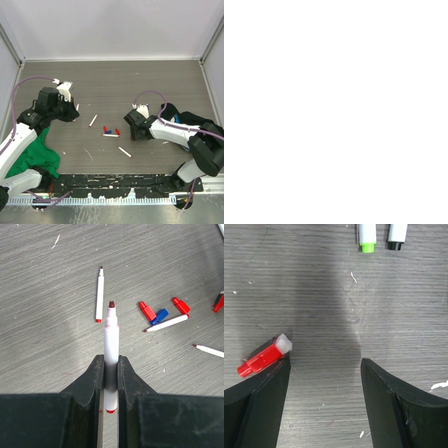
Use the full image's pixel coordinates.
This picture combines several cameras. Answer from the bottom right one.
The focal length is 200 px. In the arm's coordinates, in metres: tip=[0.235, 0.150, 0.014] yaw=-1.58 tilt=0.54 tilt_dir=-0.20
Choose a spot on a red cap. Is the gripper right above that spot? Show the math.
Red cap: at (263, 356)
Spot straight below the gripper: (323, 359)
Offset right in the picture ≈ -0.042 m
Offset up in the picture ≈ 0.009 m
Picture right, in the arm's axes = (cos(yaw), sin(yaw)) = (cos(-1.58), sin(-1.58)) = (-0.009, -1.000)
Picture up, in the arm's axes = (-sin(yaw), cos(yaw)) = (1.000, -0.009)
Move = offset right × picture right + offset up × picture up = -0.042 × (-0.009, -1.000) + 0.009 × (1.000, -0.009) = (0.009, 0.042) m
Target = tip + move = (0.235, 0.150) + (0.009, 0.042) = (0.244, 0.192) m
Distance to move = √(0.009² + 0.042²) = 0.043 m
Lined up (within 0.02 m)? 0.043 ≥ 0.02, so no
